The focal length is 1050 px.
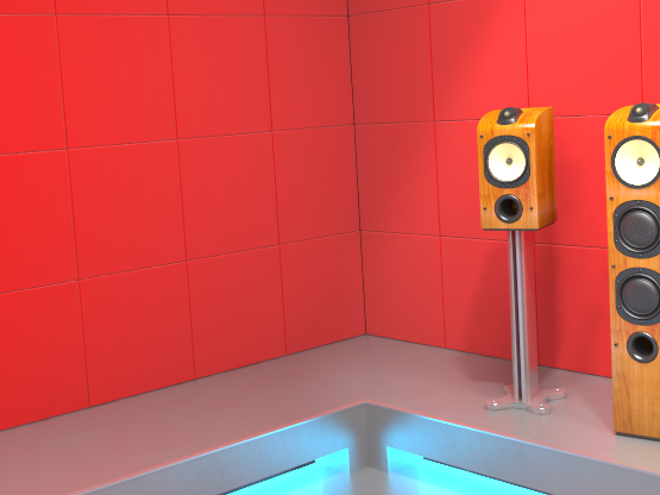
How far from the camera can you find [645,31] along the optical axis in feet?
12.4

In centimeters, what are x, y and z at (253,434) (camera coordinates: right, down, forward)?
(-26, 64, 362)

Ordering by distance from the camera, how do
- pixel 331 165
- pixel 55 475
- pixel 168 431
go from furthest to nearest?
1. pixel 331 165
2. pixel 168 431
3. pixel 55 475

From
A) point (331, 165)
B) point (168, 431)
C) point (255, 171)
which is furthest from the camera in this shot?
point (331, 165)

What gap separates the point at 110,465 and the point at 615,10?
238 cm

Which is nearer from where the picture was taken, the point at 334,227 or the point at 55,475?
the point at 55,475

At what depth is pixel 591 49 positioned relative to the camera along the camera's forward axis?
12.9ft

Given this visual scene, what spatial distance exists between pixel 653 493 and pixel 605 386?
36.1 inches

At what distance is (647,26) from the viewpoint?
3.76m

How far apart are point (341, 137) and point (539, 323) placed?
127cm

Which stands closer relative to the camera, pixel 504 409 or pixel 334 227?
pixel 504 409

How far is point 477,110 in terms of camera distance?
14.3ft

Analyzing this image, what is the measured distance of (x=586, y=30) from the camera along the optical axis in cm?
394

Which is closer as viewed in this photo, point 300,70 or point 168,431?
point 168,431

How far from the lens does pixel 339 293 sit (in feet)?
16.2

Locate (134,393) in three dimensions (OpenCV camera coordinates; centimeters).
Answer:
(-78, 58, 420)

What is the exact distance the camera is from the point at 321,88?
4.77m

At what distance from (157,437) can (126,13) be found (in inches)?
64.2

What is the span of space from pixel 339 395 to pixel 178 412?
61 cm

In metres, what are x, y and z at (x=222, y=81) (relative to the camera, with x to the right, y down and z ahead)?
(-0.45, -0.70, 4.40)

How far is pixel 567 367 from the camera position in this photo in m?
4.22

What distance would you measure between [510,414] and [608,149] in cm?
100

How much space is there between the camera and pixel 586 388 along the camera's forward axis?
396cm
